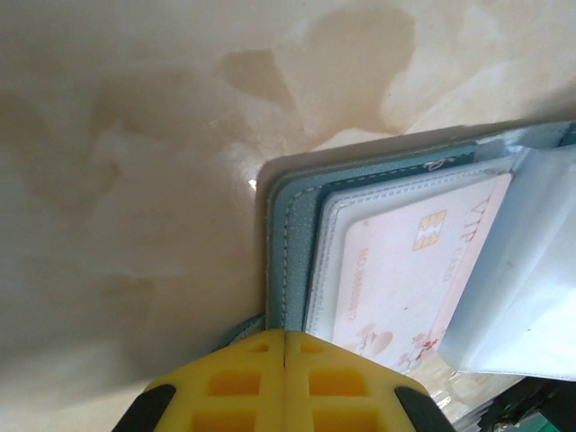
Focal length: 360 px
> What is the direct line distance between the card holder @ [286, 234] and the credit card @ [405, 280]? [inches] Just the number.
1.7
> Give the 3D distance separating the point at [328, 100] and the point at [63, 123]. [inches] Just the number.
1.8
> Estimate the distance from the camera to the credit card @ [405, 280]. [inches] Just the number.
3.9
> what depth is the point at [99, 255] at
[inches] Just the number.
2.5
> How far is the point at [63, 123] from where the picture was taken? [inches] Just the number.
2.0
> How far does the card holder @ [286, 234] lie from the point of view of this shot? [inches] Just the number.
3.0
